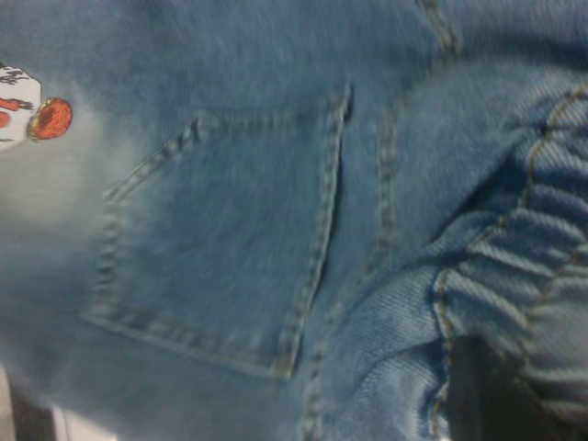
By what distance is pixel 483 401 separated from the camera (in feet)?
0.316

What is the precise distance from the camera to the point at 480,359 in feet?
0.362

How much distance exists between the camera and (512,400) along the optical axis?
97 mm

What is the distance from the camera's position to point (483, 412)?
0.093 meters

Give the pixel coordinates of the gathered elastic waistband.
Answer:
[525,277]

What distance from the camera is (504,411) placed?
9.3cm
